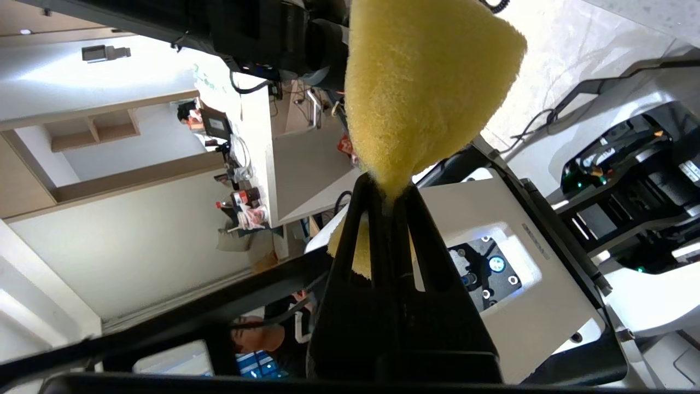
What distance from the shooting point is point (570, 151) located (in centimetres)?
92.0

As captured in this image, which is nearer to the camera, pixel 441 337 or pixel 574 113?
pixel 441 337

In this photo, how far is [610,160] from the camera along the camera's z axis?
2.828 ft

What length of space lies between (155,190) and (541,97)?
11.804 ft

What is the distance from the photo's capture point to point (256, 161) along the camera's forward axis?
1.61 metres

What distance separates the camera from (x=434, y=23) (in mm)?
100

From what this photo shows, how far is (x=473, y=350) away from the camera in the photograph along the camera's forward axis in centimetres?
7.2

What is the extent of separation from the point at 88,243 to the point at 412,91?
440.5cm

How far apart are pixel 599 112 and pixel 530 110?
1.267ft

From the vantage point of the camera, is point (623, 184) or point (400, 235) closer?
point (400, 235)

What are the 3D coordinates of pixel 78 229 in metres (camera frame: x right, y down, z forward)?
(-2.686, 0.287, 3.451)

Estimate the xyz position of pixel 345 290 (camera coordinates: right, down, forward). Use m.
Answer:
(-0.001, 0.021, 0.083)

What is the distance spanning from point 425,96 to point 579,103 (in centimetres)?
97.4

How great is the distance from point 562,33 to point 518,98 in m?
0.24

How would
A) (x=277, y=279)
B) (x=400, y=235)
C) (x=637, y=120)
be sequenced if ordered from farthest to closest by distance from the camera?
1. (x=637, y=120)
2. (x=277, y=279)
3. (x=400, y=235)

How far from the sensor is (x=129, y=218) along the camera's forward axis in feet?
11.87

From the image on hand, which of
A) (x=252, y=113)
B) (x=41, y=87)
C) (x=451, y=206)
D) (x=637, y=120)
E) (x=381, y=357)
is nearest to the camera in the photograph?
(x=381, y=357)

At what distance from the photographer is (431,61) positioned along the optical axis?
0.332ft

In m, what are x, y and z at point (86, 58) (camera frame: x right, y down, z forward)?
(-2.251, -1.215, 2.975)

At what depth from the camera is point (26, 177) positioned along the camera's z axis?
3.05m

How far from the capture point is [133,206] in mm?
3580

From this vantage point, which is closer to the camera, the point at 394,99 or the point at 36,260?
the point at 394,99

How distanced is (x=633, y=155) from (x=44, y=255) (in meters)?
4.55
